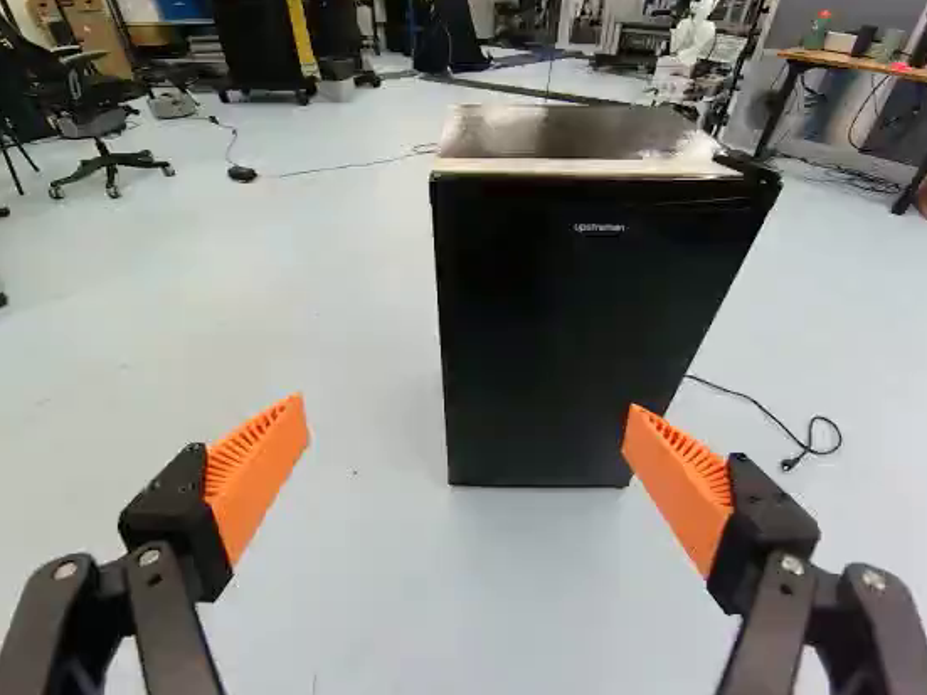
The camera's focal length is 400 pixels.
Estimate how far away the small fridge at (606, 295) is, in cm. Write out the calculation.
True size ~ 44.8 cm
Opposite edges: (436, 295), (725, 295)
Size in the image = 725 - 436 = 289 px
Distance from the camera = focal length * true size / size in the image = 400 * 44.8 / 289 = 62.0 cm
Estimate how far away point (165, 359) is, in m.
1.326
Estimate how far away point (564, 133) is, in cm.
67.6
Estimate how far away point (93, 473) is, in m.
1.008
